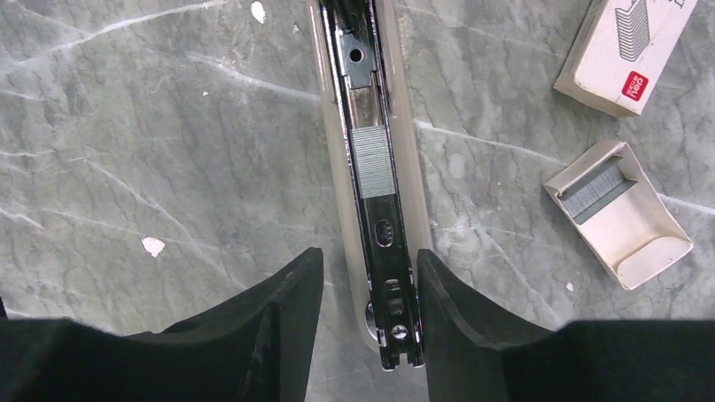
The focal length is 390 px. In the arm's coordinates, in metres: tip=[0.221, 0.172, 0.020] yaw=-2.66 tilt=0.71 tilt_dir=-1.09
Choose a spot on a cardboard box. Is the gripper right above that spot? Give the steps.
Cardboard box: pixel (630, 31)
Where the gripper would land: (367, 258)
Gap right in the image ~ 0.093 m
Gap up in the image ~ 0.082 m
Image right, in the arm's axes = (cos(yaw), sin(yaw)) = (cos(-2.66), sin(-2.66)) = (-0.886, -0.463)
Image up, in the arm's axes = (-sin(yaw), cos(yaw)) = (0.463, -0.886)
Move = gap right * image right + gap up * image up = 0.093 * (-0.886, -0.463) + 0.082 * (0.463, -0.886) = (-0.044, -0.116) m
New position = tip + move = (0.221, 0.172) + (-0.044, -0.116) = (0.177, 0.056) m
Distance to move = sqrt((-0.044)**2 + (-0.116)**2) = 0.124 m
Lined up (within 0.02 m)? 0.124 >= 0.02, so no
